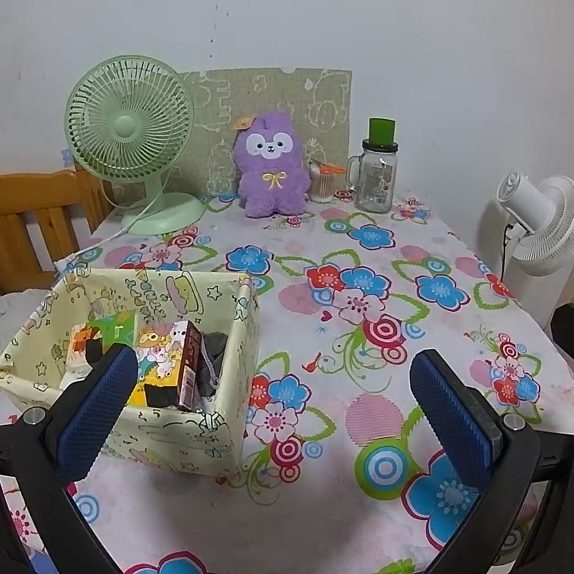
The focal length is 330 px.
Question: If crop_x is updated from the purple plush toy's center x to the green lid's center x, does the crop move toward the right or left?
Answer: right

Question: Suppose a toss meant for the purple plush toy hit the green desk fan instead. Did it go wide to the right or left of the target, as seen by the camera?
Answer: left

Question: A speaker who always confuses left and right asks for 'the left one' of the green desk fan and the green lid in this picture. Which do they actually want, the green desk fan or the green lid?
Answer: the green lid

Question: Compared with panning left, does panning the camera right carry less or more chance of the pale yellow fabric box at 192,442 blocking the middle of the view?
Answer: less

